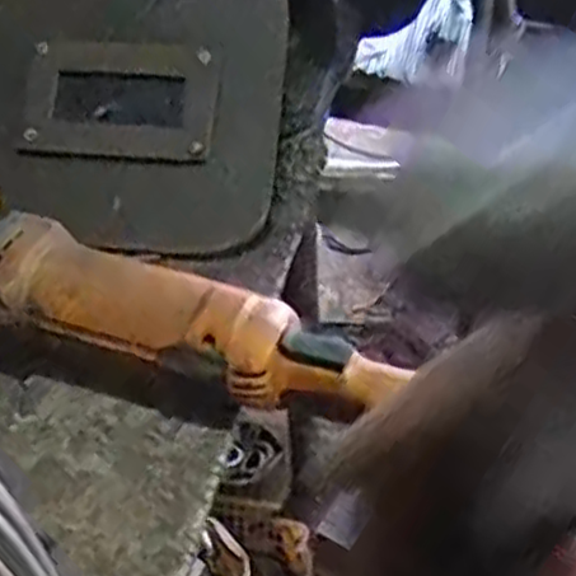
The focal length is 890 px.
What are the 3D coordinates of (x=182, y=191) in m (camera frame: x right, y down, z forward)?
(-0.070, -0.064, 0.597)

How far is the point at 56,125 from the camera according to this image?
621 mm

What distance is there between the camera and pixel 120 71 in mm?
614

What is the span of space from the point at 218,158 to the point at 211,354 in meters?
0.165

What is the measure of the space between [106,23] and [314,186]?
179 millimetres

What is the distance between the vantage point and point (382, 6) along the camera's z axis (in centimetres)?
64.1

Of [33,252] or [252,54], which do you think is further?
[252,54]

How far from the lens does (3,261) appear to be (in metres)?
0.505

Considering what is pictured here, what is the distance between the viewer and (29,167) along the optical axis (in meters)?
0.620

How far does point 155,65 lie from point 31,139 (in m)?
0.101

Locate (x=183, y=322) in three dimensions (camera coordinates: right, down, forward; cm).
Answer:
(-5.7, 1.9, 48.8)

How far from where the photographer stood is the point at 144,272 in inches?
19.85

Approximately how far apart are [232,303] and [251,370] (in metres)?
0.038

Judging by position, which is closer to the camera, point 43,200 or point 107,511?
point 107,511

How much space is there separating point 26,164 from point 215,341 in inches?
8.93

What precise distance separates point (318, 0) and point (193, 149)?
145 mm

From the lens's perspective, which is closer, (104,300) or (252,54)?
(104,300)

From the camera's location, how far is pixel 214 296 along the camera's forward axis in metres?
0.487

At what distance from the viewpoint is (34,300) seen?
0.494 metres

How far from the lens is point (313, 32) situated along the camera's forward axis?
25.70 inches

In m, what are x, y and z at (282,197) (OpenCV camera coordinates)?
(-0.003, -0.060, 0.602)
